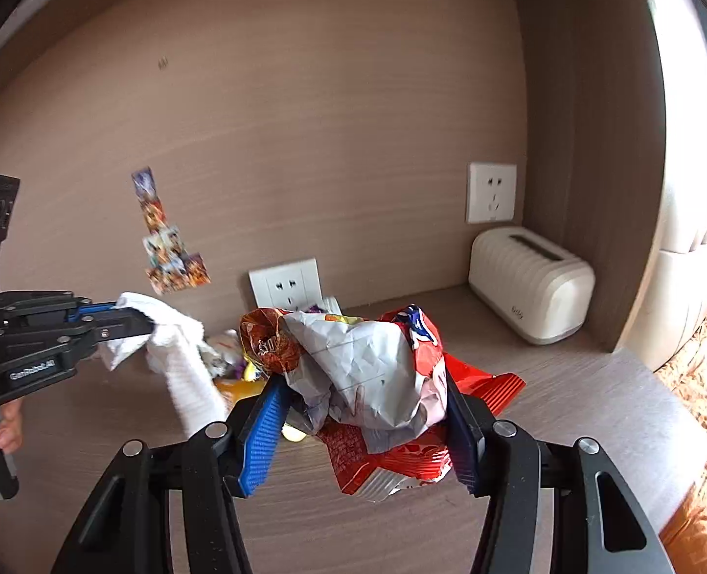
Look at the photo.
1. How far away from the viewer does the point seen at <582, 403> sit?
About 22.4 centimeters
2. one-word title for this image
Cleanup
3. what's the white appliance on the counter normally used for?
Toasting bread
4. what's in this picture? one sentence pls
A gripper is holding crumpled wrappers over a wood-grain counter, with a second gripper holding a white cloth or paper towel on the left and a white toaster at the back.
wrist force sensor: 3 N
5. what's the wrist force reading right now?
The wrist force sensor reads 3 N.
